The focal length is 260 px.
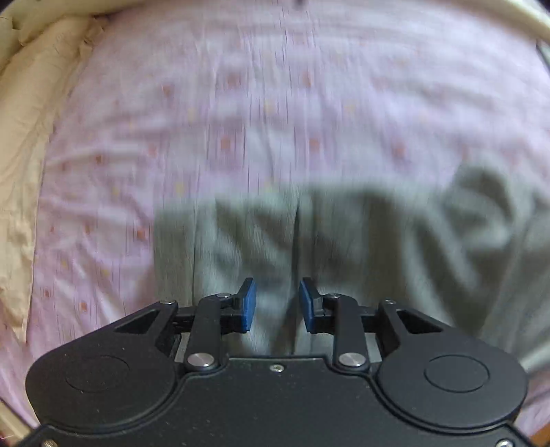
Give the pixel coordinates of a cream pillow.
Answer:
(24,155)

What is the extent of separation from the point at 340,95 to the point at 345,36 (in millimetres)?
114

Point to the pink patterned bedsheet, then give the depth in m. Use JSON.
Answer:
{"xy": [275, 103], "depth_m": 0.225}

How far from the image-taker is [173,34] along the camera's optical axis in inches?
11.15

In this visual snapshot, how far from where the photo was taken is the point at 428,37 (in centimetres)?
24.3

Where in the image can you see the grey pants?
(361,241)

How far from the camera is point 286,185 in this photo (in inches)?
8.00

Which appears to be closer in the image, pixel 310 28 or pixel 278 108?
pixel 278 108

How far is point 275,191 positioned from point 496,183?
20.4 cm

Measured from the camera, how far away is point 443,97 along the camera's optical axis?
215 millimetres

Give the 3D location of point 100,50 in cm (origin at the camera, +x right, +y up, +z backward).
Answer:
(-33.4, 33.2, -31.1)

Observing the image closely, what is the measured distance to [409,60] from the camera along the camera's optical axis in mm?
232

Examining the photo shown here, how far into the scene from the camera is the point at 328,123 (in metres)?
0.215

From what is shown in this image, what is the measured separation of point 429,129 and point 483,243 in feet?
0.394

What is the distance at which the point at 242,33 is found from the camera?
0.863 ft

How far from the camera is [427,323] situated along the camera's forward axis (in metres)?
0.075

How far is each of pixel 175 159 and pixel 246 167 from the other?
7.0 centimetres

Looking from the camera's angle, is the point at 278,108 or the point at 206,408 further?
the point at 278,108

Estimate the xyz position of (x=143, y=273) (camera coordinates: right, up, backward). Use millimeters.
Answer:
(-114, -41, -196)

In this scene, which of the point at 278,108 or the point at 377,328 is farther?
the point at 278,108
